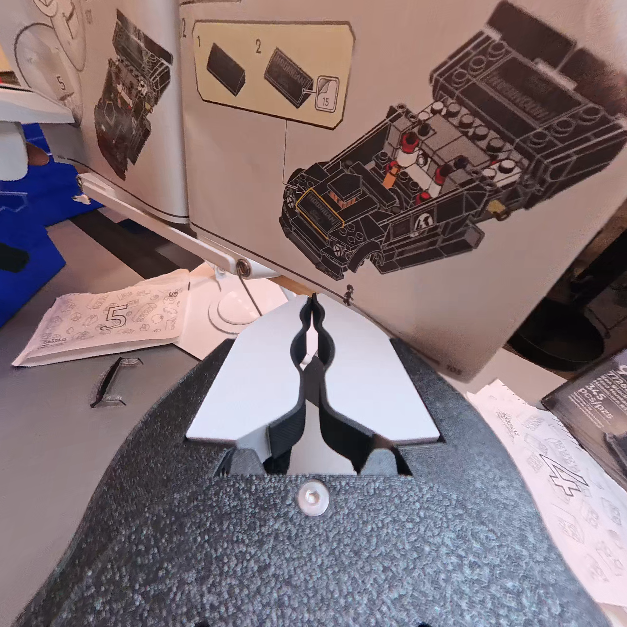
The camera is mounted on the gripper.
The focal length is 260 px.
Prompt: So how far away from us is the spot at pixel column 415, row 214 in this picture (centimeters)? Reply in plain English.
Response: The distance from the camera to the spot at pixel column 415, row 214 is 9.5 centimeters.

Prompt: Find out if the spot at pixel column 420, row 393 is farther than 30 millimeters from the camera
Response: yes

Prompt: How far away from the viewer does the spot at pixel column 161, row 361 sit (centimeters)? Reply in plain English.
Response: The estimated depth of the spot at pixel column 161, row 361 from the camera is 29.4 centimeters.

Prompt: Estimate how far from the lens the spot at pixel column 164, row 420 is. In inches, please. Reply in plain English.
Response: The z-distance from the camera to the spot at pixel column 164, row 420 is 2.7 inches.

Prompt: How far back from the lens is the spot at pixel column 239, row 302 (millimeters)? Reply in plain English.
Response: Along the camera's viewing axis, the spot at pixel column 239, row 302 is 342 millimeters out.

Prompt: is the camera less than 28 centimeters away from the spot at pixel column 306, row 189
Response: yes

